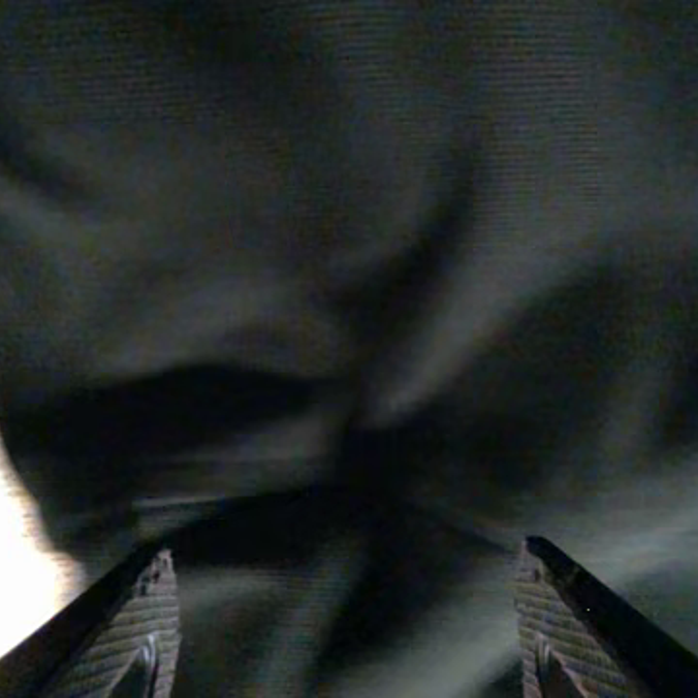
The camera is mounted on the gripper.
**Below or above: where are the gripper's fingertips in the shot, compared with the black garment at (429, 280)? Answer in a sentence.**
The gripper's fingertips appear below the black garment at (429, 280) in the shot.

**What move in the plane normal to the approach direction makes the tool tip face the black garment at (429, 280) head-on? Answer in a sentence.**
Before approaching the black garment at (429, 280), the arm must first move 0.015 metres right and 0.034 metres up.

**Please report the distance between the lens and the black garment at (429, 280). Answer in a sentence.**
The black garment at (429, 280) has a depth from the camera of 0.112 metres.

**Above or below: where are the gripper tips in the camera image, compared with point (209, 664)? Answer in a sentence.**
The gripper tips appear above point (209, 664) in the camera image.

